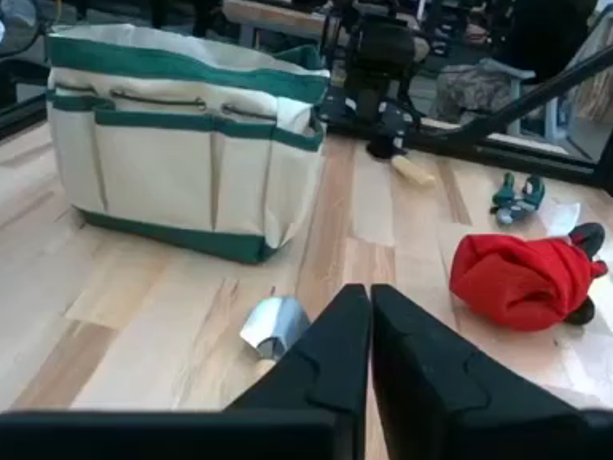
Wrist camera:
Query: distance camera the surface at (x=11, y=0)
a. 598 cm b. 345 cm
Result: b.
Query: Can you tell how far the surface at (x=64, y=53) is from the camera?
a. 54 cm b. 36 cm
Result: b.
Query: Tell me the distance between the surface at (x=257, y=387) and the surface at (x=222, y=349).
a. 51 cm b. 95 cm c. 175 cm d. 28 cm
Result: d.
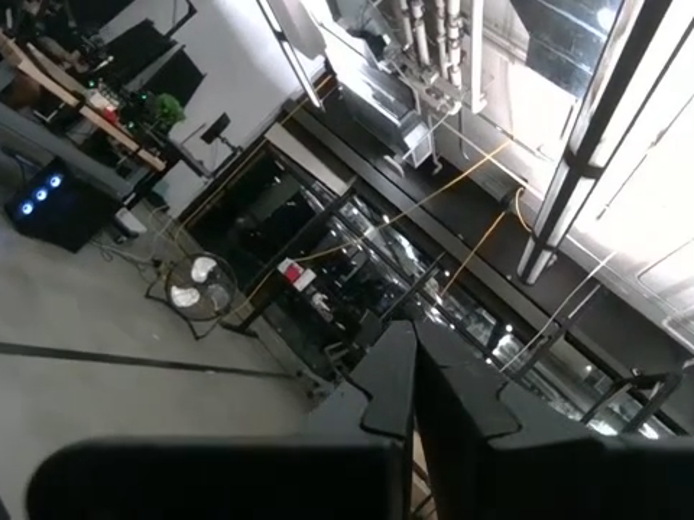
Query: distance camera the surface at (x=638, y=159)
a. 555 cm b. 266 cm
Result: b.
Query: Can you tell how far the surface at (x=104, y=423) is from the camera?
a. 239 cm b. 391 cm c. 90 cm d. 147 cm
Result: a.
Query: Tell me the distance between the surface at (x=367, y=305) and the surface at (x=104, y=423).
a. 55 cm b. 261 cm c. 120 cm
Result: b.
